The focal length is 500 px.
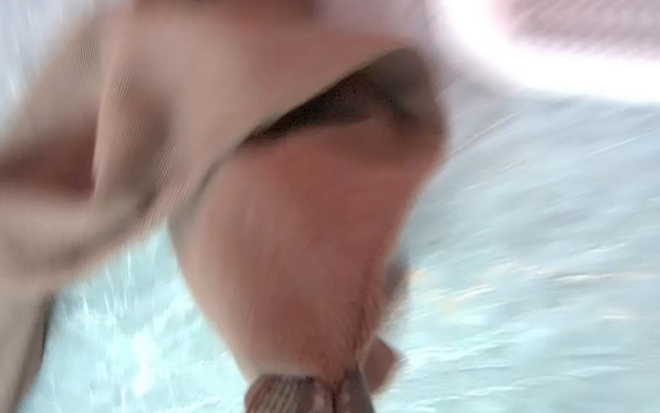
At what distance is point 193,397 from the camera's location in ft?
0.954

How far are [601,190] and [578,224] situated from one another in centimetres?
2.1

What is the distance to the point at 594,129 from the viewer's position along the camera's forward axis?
0.273 meters

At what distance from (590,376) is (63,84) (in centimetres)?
34.8

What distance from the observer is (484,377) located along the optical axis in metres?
0.269

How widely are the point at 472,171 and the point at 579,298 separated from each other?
7.9cm

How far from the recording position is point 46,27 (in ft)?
1.107

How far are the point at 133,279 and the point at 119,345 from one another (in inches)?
1.34

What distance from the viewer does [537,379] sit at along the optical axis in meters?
0.265

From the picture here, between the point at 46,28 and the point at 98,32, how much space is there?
0.147 ft

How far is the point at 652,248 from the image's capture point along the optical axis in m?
0.263

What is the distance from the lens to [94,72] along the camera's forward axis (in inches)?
12.61

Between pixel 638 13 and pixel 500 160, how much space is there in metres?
0.114

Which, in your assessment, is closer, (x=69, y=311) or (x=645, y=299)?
(x=645, y=299)

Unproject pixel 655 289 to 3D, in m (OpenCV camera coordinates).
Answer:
(0.162, 0.037, 0.261)

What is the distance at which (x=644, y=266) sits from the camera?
0.263 m

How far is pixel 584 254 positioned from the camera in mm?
268

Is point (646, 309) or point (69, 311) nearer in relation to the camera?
point (646, 309)

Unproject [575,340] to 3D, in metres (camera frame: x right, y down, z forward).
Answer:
(0.122, 0.060, 0.264)

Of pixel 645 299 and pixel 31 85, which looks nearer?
pixel 645 299

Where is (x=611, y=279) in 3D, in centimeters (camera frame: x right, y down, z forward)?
(14.3, 3.2, 26.5)
